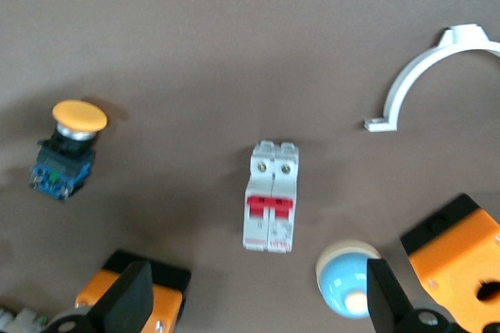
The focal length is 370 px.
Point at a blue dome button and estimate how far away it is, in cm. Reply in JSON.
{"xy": [347, 288], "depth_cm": 30.1}
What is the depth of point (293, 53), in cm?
28.8
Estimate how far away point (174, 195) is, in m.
0.327
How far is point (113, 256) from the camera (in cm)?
33.9
